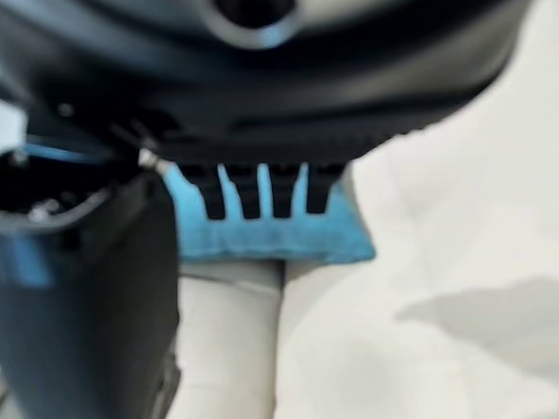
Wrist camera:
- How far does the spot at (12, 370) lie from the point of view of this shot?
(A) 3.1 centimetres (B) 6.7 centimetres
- (B) 6.7 centimetres
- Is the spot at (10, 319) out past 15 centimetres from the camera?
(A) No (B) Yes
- (A) No
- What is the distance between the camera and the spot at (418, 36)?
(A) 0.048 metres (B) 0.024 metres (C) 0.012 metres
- (A) 0.048 metres
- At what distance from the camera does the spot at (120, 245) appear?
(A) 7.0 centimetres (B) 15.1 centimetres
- (A) 7.0 centimetres
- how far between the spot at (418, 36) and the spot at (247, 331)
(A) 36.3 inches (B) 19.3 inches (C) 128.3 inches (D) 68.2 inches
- (B) 19.3 inches
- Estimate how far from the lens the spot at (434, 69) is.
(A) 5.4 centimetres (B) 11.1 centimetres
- (A) 5.4 centimetres
